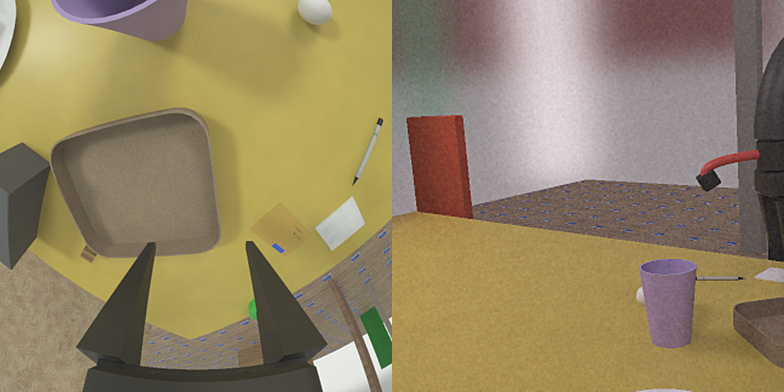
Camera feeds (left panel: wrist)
### How much deeper does point (86, 277) sit in the image than the ball at (315, 11)? Roughly is fine.
0.22 m, approximately.

### what is distance of the tile at (340, 224) to the camera
Roughly is fine.
Close to 0.26 m.

### What's the camera's distance to point (0, 135)? Roughly is fine.
Roughly 0.20 m from the viewpoint.

### Depth estimate for the pen at (368, 149), please. Roughly is fine.
0.20 m, roughly.

### How far is the tray at (141, 184) from where the picture was taken? Roughly is fine.
Close to 0.24 m.

### depth check: point (171, 98) vs the card at (281, 229), which is farther
The card at (281, 229) sits farther back.

### Along the optical axis, what's the offset from point (85, 114) to point (230, 217)? Roughly is fine.
The gap is 0.06 m.

